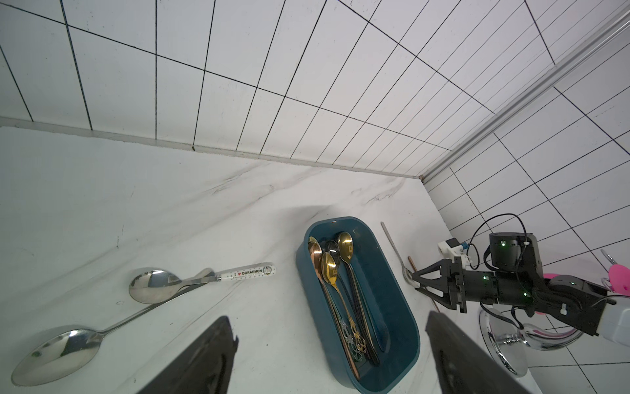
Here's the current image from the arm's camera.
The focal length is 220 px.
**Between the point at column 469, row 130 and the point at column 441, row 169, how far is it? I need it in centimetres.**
roughly 15.1 centimetres

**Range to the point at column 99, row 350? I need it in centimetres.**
Around 22.5 centimetres.

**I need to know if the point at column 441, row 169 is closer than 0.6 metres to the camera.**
No

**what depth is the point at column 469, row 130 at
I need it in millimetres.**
That's 714 millimetres.

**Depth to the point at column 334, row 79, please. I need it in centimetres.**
Maybe 40.9 centimetres.

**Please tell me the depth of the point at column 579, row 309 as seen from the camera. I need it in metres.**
Somewhere near 0.310 metres.

